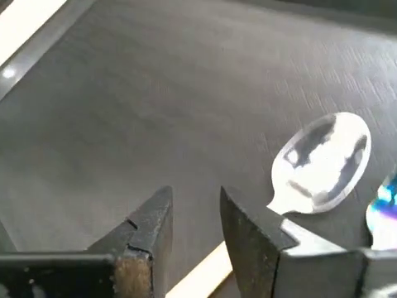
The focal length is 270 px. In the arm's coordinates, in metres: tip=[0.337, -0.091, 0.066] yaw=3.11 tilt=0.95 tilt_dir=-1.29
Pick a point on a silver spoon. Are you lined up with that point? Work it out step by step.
Silver spoon: pixel (322, 161)
Spot straight below the gripper: (238, 234)
Offset right in the image: about 0.057 m
Offset up in the image: about 0.036 m
Image right, in the arm's axes = (cos(yaw), sin(yaw)) = (cos(3.11), sin(3.11)) = (-1.000, 0.032)
Image up, in the arm's axes = (-sin(yaw), cos(yaw)) = (-0.032, -1.000)
Move = offset right * image right + offset up * image up = 0.057 * (-1.000, 0.032) + 0.036 * (-0.032, -1.000) = (-0.058, -0.034) m
Goal = tip + move = (0.337, -0.091) + (-0.058, -0.034) = (0.279, -0.125) m
Distance to move = sqrt((-0.058)^2 + (-0.034)^2) = 0.067 m
Lined up (within 0.02 m)? 0.067 >= 0.02, so no
